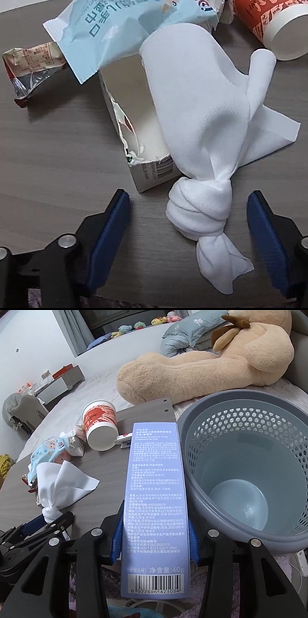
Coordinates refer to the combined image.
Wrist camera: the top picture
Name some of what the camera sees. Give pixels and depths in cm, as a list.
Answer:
- white twisted cloth (200, 217): 9.5 cm
- pale blue wrapper (125, 21): 10.7 cm
- torn white carton (132, 121): 11.2 cm
- red-and-white paper cup (272, 5): 13.6 cm
- knotted white cloth (209, 121): 8.8 cm

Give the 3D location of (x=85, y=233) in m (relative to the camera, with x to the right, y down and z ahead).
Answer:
(-0.027, 0.031, 0.089)

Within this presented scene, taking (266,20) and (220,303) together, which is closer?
(220,303)

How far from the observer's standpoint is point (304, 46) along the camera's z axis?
155 mm

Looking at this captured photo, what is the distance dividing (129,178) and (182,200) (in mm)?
49

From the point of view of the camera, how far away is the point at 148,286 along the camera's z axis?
109 millimetres

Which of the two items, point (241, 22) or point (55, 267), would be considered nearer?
point (55, 267)

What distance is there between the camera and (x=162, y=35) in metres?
0.097

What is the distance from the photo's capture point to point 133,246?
0.393ft

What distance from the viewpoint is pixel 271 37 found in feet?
0.477

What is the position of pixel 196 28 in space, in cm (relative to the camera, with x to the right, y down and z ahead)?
(1.8, -5.6, 9.7)

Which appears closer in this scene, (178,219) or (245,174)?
(178,219)

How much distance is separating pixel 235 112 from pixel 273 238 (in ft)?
0.166

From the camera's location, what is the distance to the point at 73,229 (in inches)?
5.00

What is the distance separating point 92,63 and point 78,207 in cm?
7.7

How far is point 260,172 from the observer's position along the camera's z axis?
0.425 ft

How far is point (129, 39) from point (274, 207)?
11.6cm

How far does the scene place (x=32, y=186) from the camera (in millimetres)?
142
